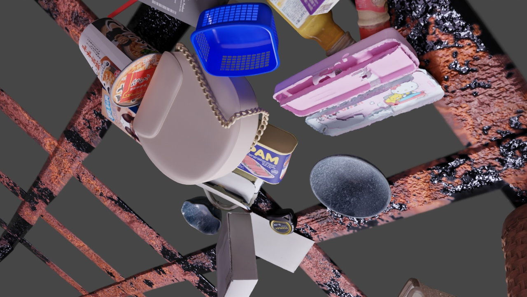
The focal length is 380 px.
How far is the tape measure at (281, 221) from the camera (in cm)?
82.1
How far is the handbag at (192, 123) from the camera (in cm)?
63.7
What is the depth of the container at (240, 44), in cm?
53.7
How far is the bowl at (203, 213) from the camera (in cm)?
91.5
